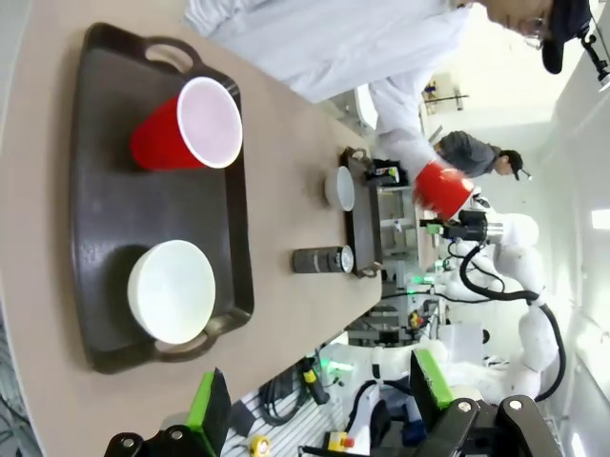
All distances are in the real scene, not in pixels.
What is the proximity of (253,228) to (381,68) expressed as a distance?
44.3 cm

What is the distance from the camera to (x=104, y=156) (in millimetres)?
347

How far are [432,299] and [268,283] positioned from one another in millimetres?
2563

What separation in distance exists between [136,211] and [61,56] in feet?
0.691

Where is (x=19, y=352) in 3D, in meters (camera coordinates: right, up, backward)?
(-0.265, -0.111, -0.239)

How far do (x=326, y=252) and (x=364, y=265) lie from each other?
1.464 feet

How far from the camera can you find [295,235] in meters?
0.753

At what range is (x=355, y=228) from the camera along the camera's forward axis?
1047mm

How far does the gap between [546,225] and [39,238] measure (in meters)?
5.278

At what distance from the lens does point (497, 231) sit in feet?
2.614

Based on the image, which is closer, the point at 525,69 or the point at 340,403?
the point at 340,403

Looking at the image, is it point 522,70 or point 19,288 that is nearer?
point 19,288

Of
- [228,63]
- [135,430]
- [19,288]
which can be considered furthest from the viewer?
[228,63]

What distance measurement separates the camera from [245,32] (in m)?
0.593

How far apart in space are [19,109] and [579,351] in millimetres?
4724

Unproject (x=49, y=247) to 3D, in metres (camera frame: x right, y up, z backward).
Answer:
(-0.248, -0.011, -0.284)

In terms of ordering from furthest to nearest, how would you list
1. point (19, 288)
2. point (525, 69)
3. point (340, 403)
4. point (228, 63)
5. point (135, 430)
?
point (525, 69)
point (340, 403)
point (228, 63)
point (135, 430)
point (19, 288)

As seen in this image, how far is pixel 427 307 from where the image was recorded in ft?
9.261

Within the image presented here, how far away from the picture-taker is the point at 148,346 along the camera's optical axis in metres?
0.379

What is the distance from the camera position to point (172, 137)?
0.314m

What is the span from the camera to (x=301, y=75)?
27.80 inches

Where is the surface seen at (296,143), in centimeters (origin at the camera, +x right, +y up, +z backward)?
(-0.2, 21.7, -78.9)

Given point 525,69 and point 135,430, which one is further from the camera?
point 525,69
